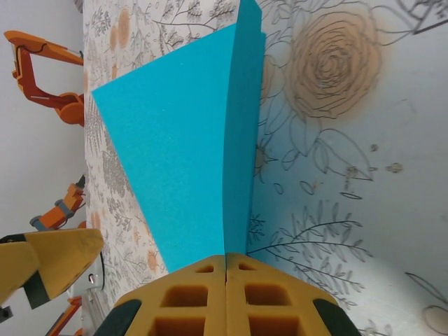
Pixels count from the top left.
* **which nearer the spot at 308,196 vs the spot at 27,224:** the spot at 308,196
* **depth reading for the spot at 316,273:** 11.2 centimetres
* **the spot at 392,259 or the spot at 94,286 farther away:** the spot at 94,286
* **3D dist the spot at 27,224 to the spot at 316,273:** 61.2 centimetres
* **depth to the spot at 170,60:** 10.0 centimetres
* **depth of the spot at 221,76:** 9.3 centimetres
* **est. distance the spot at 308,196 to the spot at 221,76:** 5.9 centimetres
